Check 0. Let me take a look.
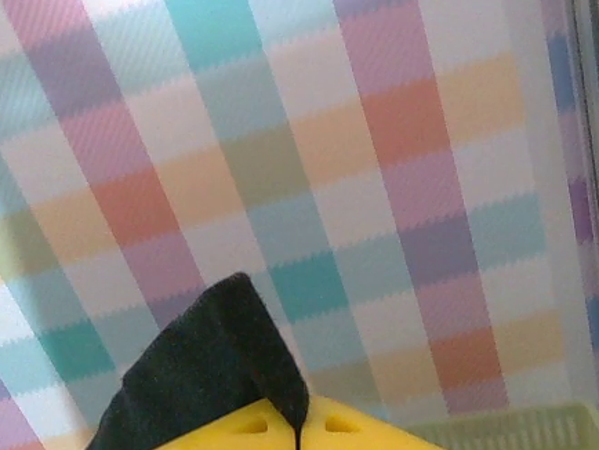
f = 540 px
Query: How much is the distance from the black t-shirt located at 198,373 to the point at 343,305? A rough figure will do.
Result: The direct distance between the black t-shirt located at 198,373 and the point at 343,305 works out to 65cm.
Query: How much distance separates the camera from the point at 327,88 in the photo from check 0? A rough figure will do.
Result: The depth of the point at 327,88 in the photo from check 0 is 63cm.
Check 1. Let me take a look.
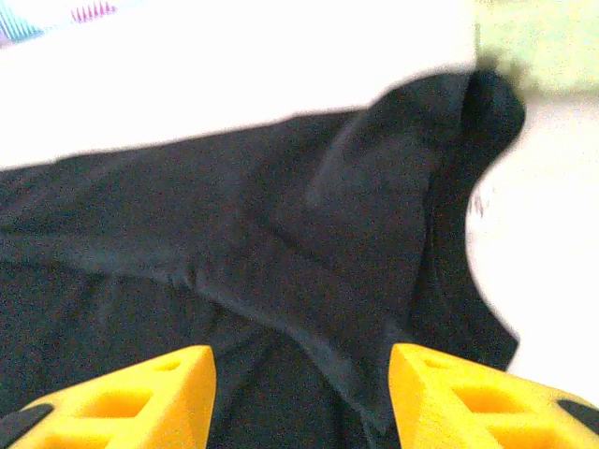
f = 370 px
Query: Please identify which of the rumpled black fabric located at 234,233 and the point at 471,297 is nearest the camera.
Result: Depth-wise, of the rumpled black fabric located at 234,233 and the point at 471,297, the nearer is the point at 471,297.
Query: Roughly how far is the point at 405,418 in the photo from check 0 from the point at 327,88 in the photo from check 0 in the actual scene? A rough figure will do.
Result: As the crow flies, the point at 405,418 in the photo from check 0 to the point at 327,88 in the photo from check 0 is 49cm.
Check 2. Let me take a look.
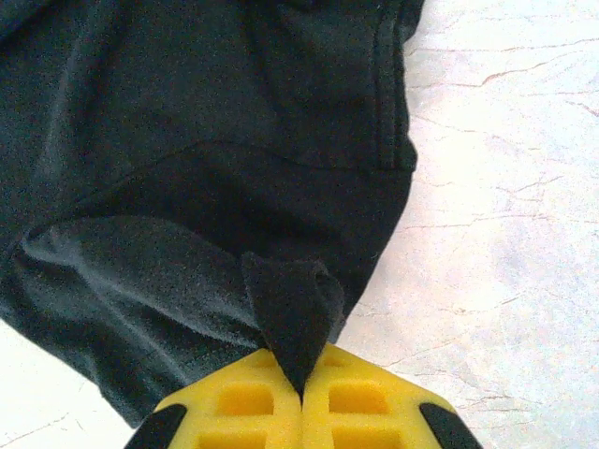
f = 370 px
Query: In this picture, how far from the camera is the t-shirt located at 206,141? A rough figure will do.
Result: Measured from the camera, the t-shirt located at 206,141 is 17cm away.
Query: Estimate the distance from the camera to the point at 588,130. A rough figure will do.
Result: The point at 588,130 lies at roughly 16cm from the camera.
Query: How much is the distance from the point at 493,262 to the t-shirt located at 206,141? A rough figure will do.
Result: As the crow flies, the point at 493,262 to the t-shirt located at 206,141 is 14cm.
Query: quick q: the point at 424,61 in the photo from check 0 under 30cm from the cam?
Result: No
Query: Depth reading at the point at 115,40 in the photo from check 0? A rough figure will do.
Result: The point at 115,40 in the photo from check 0 sits 61cm from the camera.
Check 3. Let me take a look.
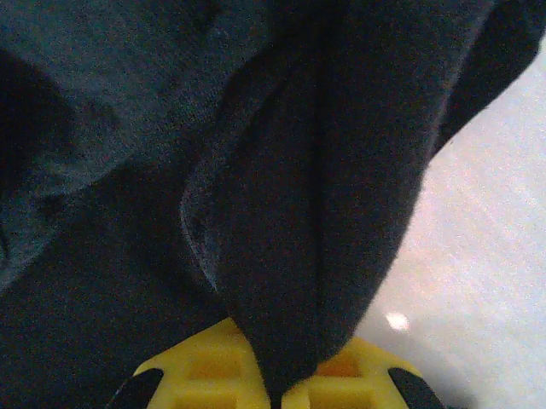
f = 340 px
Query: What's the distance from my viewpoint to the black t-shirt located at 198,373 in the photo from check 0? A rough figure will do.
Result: The black t-shirt located at 198,373 in the photo from check 0 has a depth from the camera of 9cm.
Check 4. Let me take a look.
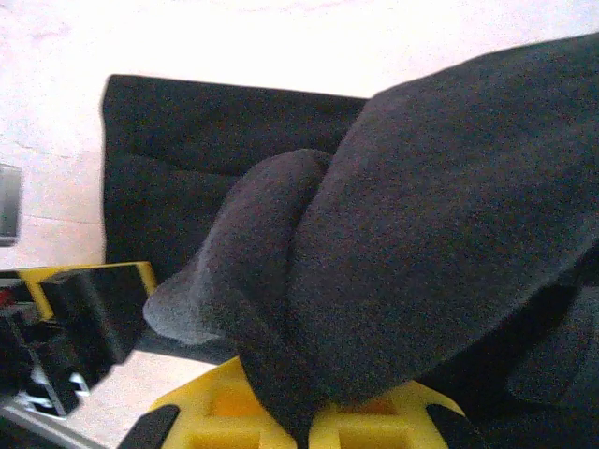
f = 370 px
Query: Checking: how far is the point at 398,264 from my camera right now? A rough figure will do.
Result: In this image, the depth of the point at 398,264 is roughly 7cm.
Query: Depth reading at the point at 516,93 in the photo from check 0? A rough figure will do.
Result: Relative to the camera, the point at 516,93 in the photo from check 0 sits at a depth of 63cm.
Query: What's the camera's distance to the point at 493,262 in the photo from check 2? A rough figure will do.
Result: Looking through the camera, the point at 493,262 in the photo from check 2 is about 17cm away.
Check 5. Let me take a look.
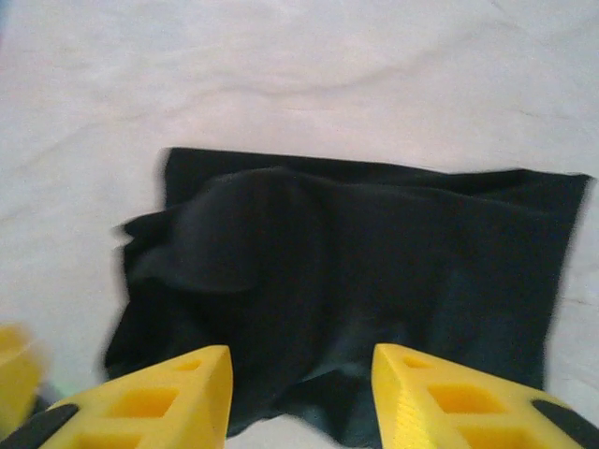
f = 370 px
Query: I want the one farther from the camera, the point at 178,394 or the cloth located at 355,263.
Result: Of the point at 178,394 and the cloth located at 355,263, the one with the larger depth is the cloth located at 355,263.
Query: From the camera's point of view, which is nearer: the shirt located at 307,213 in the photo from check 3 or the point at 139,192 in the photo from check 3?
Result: Weighing the shirt located at 307,213 in the photo from check 3 against the point at 139,192 in the photo from check 3 for camera distance, the nearer is the shirt located at 307,213 in the photo from check 3.
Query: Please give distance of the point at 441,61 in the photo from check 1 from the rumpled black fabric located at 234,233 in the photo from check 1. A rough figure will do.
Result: The point at 441,61 in the photo from check 1 and the rumpled black fabric located at 234,233 in the photo from check 1 are 21cm apart.
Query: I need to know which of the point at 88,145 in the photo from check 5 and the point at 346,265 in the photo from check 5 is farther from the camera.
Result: Seen from the camera, of the point at 88,145 in the photo from check 5 and the point at 346,265 in the photo from check 5 the further one is the point at 88,145 in the photo from check 5.
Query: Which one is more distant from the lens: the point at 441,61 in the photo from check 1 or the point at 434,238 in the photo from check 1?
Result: Between the point at 441,61 in the photo from check 1 and the point at 434,238 in the photo from check 1, the one lying at greater depth is the point at 441,61 in the photo from check 1.
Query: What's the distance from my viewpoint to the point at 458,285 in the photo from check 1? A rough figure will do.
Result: Judging by eye, the point at 458,285 in the photo from check 1 is 22cm from the camera.
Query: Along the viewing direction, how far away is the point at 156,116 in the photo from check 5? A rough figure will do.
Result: The range from the camera to the point at 156,116 in the photo from check 5 is 34cm.
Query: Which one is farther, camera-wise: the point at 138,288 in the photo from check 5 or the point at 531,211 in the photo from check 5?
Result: Of the point at 138,288 in the photo from check 5 and the point at 531,211 in the photo from check 5, the one with the larger depth is the point at 138,288 in the photo from check 5.
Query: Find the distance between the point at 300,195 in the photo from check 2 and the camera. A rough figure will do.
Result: Seen from the camera, the point at 300,195 in the photo from check 2 lies at a depth of 17cm.
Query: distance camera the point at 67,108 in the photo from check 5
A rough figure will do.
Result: The point at 67,108 in the photo from check 5 sits 38cm from the camera.
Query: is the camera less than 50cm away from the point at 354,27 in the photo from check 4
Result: Yes
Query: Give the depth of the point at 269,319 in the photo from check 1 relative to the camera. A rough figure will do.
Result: The point at 269,319 in the photo from check 1 is at a depth of 25cm.
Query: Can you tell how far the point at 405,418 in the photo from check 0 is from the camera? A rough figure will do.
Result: The camera sees the point at 405,418 in the photo from check 0 at a depth of 80cm.
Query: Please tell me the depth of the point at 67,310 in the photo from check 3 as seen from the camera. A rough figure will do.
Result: The point at 67,310 in the photo from check 3 is at a depth of 11cm.
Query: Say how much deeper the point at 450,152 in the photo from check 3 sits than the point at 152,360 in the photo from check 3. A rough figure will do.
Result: How much farther the point at 450,152 in the photo from check 3 is than the point at 152,360 in the photo from check 3 from the camera: 3cm.
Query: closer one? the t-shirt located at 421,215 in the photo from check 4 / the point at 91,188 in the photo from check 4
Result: Looking at the t-shirt located at 421,215 in the photo from check 4 and the point at 91,188 in the photo from check 4, what sits nearer the lens is the t-shirt located at 421,215 in the photo from check 4.
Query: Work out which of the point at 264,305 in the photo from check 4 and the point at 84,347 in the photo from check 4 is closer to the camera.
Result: Comparing the point at 264,305 in the photo from check 4 and the point at 84,347 in the photo from check 4, the smaller distance from the camera belongs to the point at 264,305 in the photo from check 4.
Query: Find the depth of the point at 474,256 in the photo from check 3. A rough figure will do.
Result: The camera sees the point at 474,256 in the photo from check 3 at a depth of 10cm.
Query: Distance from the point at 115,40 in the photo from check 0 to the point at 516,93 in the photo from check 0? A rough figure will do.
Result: A straight line from the point at 516,93 in the photo from check 0 to the point at 115,40 in the photo from check 0 would be 46cm long.
